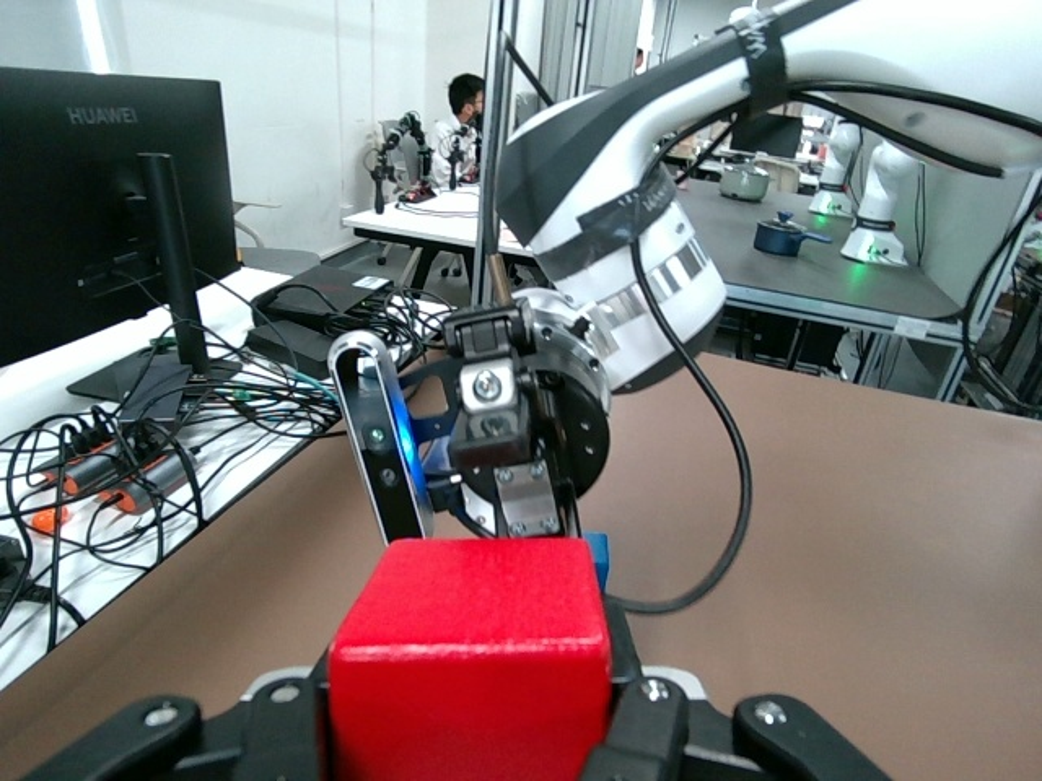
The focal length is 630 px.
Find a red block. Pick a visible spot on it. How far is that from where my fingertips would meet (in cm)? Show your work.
Where the fingertips would meet: pixel (486, 635), depth ≈ 16.4 cm
Red block: pixel (472, 651), depth ≈ 10.8 cm
Forward = object depth - fingertip depth = 10.8 - 16.4 = -5.6 cm
Right of the fingertips ≈ 0.1 cm
Down from the fingertips ≈ -1.8 cm
Straight-line distance = sqrt(forward^2 + right^2 + down^2) = sqrt((-5.6)^2 + 0.1^2 + (-1.8)^2) = 5.9 cm
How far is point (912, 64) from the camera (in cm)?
35.8
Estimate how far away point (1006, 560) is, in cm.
77.7
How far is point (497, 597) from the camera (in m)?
0.12
